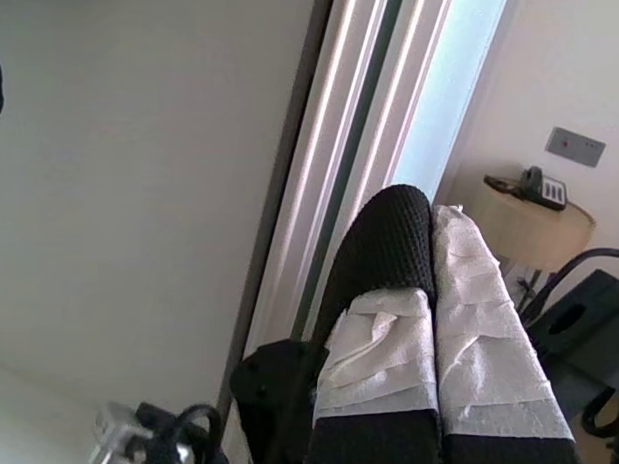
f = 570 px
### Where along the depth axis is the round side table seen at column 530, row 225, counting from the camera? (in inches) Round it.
71 in

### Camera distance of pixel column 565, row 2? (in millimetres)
1903 mm

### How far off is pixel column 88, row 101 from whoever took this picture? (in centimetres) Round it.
52 cm

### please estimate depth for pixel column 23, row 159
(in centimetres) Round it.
57 cm

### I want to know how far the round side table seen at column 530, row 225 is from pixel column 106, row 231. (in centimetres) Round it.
153 cm

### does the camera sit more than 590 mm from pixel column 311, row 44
nope

